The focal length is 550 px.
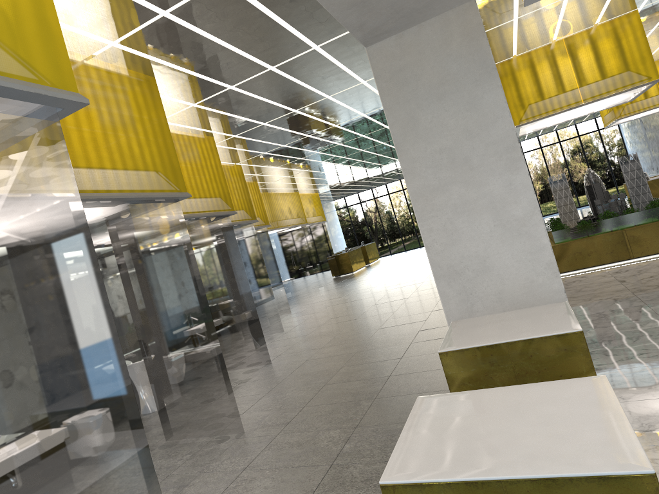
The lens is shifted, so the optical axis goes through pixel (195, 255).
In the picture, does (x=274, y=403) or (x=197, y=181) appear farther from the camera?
(x=197, y=181)

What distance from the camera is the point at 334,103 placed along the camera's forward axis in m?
14.0

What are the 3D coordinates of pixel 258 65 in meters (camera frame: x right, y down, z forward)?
(1.12, -3.36, 9.75)

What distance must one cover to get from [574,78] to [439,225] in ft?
29.0

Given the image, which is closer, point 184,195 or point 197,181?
point 184,195

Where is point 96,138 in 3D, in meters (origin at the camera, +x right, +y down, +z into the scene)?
(-1.30, -1.54, 7.24)

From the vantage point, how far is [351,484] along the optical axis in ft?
19.3

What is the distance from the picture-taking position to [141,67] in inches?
331

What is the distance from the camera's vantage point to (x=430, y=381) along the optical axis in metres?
8.68

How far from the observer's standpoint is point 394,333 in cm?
1326

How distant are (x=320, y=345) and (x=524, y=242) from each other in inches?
280

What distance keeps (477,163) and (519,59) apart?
8442 mm

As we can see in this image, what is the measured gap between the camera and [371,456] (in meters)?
6.46

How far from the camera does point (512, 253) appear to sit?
800 centimetres

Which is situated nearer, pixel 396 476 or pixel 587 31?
pixel 396 476

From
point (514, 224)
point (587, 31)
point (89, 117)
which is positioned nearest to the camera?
point (89, 117)

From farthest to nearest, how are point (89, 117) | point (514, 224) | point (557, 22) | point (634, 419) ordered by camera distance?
1. point (557, 22)
2. point (514, 224)
3. point (89, 117)
4. point (634, 419)

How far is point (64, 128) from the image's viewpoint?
674cm

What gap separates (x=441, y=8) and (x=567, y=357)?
5.28 metres

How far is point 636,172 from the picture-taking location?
15652mm

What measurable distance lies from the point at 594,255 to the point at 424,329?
18.2ft

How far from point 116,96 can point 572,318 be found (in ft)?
20.3

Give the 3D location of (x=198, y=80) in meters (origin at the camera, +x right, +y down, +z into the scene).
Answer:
(0.06, -3.07, 9.66)
